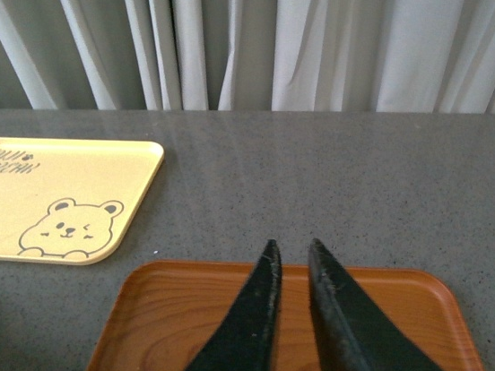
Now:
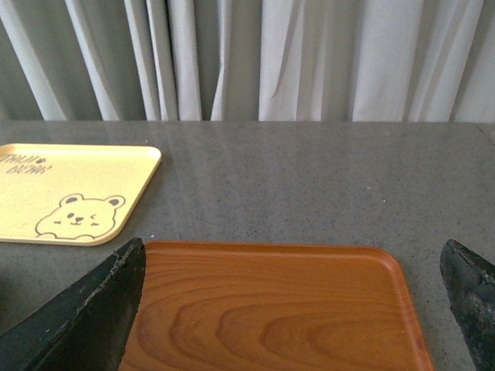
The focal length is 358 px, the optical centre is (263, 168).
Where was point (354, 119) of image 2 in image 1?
[379, 109]
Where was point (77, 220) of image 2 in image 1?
[68, 231]
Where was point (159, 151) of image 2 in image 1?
[161, 147]
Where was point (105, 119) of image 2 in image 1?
[100, 108]
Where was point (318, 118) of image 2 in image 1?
[339, 108]
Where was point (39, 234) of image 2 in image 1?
[22, 249]
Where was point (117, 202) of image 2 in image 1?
[114, 208]
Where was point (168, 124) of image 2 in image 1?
[170, 114]
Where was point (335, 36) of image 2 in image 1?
[362, 15]
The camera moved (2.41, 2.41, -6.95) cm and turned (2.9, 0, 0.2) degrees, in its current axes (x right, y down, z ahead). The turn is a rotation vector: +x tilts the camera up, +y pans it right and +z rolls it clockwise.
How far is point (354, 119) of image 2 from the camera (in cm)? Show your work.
Same point in image 1: (379, 109)
Lens distortion: small
Corrected for the turn = (379, 109) rotated by (-2.9, 0, -0.2) degrees = (378, 127)
Shift in x = 378 - 354 = 24 px
Pixels from centre = 378 - 263 = 115 px
Depth = (focal length × move right - pixels from centre × move ahead) / shift = (358 × 2.41 - 115 × (-6.95)) / 24 = (862.78 - (-799.25)) / 24 = 1662.03 / 24 = 69.3 cm
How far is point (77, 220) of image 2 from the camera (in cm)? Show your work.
Same point in image 1: (68, 231)
Lens distortion: small
Corrected for the turn = (68, 231) rotated by (-2.9, 0, -0.2) degrees = (66, 251)
Shift in y = 251 - 220 = 31 px
Pixels from centre = 251 - 168 = 83 px
Depth = (focal length × move down - pixels from centre × move ahead) / shift = (358 × 2.41 - 83 × (-6.95)) / 31 = (862.78 - (-576.85)) / 31 = 1439.63 / 31 = 46.4 cm
